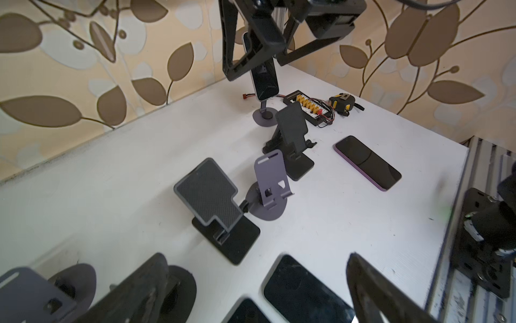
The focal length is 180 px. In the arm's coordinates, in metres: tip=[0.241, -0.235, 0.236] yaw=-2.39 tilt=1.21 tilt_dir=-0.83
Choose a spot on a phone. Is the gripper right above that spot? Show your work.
Phone: at (379, 172)
Where the gripper would land: (251, 311)
Gap right in the image ≈ 0.287 m
Gap up in the image ≈ 0.233 m
Image right, in the arm's axes = (cos(yaw), sin(yaw)) = (cos(-2.39), sin(-2.39)) = (-0.731, -0.683)
Image up, in the arm's axes = (-sin(yaw), cos(yaw)) = (0.683, -0.731)
Move = gap right × image right + gap up × image up = 0.287 × (-0.731, -0.683) + 0.233 × (0.683, -0.731) = (-0.051, -0.366) m
Target = tip + move = (0.241, -0.235) + (-0.051, -0.366) = (0.190, -0.601) m
Distance to move = √((-0.051)² + (-0.366)²) = 0.370 m
Lined up (within 0.02 m)? 0.370 ≥ 0.02, so no
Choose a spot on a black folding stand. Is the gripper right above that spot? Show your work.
Black folding stand: at (287, 140)
Where the gripper would land: (251, 311)
Gap right in the image ≈ 0.067 m
Gap up in the image ≈ 0.244 m
Image right, in the arm's axes = (cos(yaw), sin(yaw)) = (cos(-2.39), sin(-2.39)) = (-0.731, -0.683)
Image up, in the arm's axes = (-sin(yaw), cos(yaw)) = (0.683, -0.731)
Move = gap right × image right + gap up × image up = 0.067 × (-0.731, -0.683) + 0.244 × (0.683, -0.731) = (0.118, -0.224) m
Target = tip + move = (0.241, -0.235) + (0.118, -0.224) = (0.359, -0.459) m
Distance to move = √(0.118² + (-0.224)²) = 0.253 m
Lined up (within 0.02 m)? 0.253 ≥ 0.02, so no
